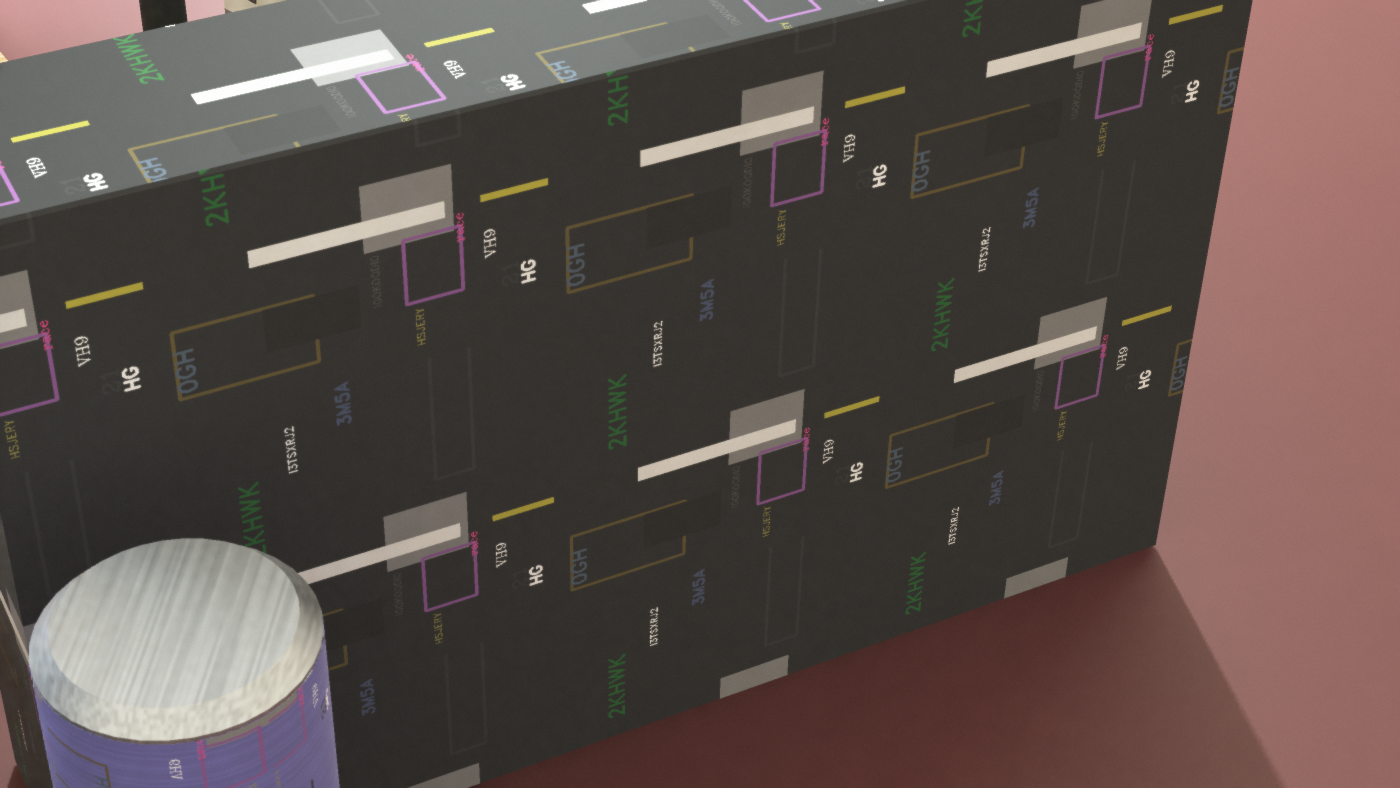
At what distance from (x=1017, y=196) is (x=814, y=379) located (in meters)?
0.063

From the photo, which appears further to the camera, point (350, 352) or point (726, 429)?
point (726, 429)

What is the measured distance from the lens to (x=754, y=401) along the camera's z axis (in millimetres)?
572

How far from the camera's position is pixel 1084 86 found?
0.565 metres

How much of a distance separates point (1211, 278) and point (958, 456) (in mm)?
195

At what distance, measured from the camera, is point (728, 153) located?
0.526 meters

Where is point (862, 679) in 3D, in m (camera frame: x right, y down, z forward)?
(0.041, 0.073, 0.635)

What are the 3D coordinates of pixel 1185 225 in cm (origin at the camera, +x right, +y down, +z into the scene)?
(11.9, -4.1, 60.8)

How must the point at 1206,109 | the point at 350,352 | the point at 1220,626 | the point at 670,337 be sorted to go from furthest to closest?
the point at 1220,626 → the point at 1206,109 → the point at 670,337 → the point at 350,352

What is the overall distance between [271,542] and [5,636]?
0.068 meters

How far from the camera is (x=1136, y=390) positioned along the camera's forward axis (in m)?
0.635

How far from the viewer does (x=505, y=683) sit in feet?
1.924

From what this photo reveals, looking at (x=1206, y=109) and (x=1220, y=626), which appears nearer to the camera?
(x=1206, y=109)

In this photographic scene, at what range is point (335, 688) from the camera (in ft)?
1.841

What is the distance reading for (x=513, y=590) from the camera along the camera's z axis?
1.871ft

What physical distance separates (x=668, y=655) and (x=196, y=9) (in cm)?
39.6

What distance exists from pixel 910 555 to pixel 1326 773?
115mm

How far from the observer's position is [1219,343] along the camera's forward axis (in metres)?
0.752

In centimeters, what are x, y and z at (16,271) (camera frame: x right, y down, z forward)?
(-12.7, -2.3, 46.1)

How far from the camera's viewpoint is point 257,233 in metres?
0.481

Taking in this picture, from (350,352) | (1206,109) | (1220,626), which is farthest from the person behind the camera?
(1220,626)

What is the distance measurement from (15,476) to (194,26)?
0.099 meters
